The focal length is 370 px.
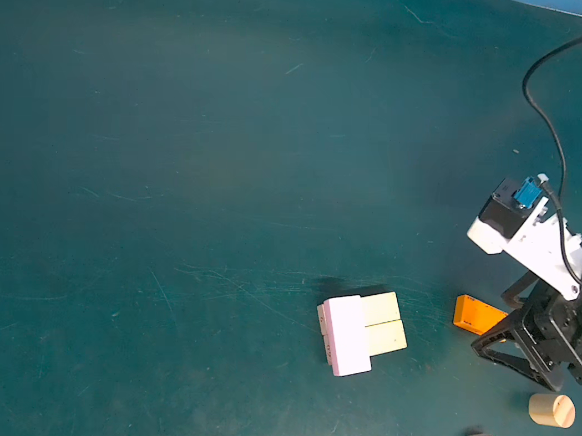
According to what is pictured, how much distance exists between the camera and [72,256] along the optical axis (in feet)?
0.958

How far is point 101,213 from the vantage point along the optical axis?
30.6 centimetres

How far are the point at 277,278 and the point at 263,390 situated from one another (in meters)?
0.087

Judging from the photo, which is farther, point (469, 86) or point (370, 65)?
point (469, 86)

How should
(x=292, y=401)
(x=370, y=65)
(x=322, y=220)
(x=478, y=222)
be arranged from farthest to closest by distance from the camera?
(x=370, y=65)
(x=322, y=220)
(x=292, y=401)
(x=478, y=222)

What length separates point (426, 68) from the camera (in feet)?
1.470

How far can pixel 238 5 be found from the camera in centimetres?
39.9

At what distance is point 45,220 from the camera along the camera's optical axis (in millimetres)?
295

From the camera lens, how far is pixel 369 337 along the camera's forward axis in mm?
316

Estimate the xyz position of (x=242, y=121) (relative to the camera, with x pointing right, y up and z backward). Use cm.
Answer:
(-4.3, 8.1, -36.3)

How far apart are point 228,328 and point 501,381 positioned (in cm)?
28.5

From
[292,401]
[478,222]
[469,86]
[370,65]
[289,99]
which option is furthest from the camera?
[469,86]

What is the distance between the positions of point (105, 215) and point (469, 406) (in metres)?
0.364

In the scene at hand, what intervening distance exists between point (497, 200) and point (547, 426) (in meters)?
0.266

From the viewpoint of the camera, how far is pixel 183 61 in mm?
365

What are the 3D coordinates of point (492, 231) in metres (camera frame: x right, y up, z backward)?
(0.154, -0.010, -0.269)

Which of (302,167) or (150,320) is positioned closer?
(150,320)

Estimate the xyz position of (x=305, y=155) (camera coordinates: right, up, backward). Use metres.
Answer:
(0.016, 0.055, -0.370)

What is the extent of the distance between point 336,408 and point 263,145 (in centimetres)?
23.1

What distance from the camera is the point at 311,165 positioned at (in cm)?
36.9

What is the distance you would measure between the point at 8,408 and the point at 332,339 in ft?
0.740

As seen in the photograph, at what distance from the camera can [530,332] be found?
0.860ft

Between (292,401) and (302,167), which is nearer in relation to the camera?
(292,401)
